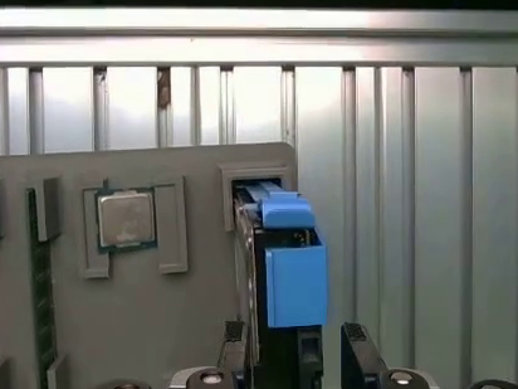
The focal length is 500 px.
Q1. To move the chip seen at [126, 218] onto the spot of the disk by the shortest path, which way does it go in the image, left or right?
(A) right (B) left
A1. (A)

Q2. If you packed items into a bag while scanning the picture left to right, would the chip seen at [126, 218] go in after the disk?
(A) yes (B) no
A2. (B)

